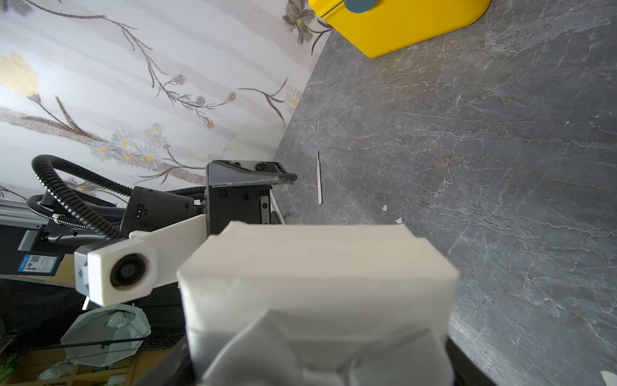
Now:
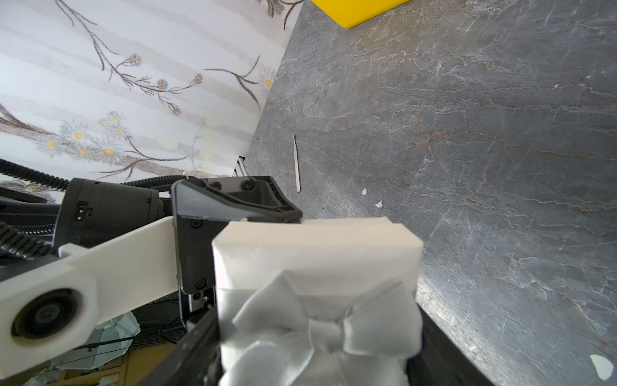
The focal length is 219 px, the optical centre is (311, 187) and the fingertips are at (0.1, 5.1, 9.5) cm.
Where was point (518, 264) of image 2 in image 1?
[532, 282]
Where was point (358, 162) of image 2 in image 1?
[379, 180]
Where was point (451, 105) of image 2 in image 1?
[469, 133]
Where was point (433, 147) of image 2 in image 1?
[452, 171]
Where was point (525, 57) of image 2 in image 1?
[539, 95]
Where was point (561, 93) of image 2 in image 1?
[572, 129]
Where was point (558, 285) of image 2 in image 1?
[570, 304]
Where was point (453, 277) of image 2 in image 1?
[470, 292]
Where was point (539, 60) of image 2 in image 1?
[551, 98]
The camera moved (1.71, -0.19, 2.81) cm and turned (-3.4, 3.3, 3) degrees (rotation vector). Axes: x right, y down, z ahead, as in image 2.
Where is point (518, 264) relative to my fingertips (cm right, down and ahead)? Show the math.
Same point in image 1: (532, 282)
Lens distortion: small, but non-square pixels can throw off triangulation
Depth ≈ 16.9 cm
Right of the camera ≈ 16.1 cm
Down from the camera ≈ 5.6 cm
From the fingertips = (right, down, depth) − fingertips = (16.1, 5.6, 16.9) − (0.1, 5.1, 9.5) = (16.0, 0.5, 7.4) cm
Between the fingers? no
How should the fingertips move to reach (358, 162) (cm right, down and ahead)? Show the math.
Same point in image 1: (379, 180)
Lens distortion: small
With the camera's turn undone = (379, 180) rotated by (3.4, -3.3, -3) degrees = (365, 164)
Disparity in x = 365 − 358 = 7 px, too small to triangulate
Depth ≈ 31.3 cm
Right of the camera ≈ 6.7 cm
Down from the camera ≈ -3.3 cm
From the fingertips = (right, down, depth) − fingertips = (6.7, -3.3, 31.3) − (0.1, 5.1, 9.5) = (6.6, -8.4, 21.8) cm
Between the fingers? no
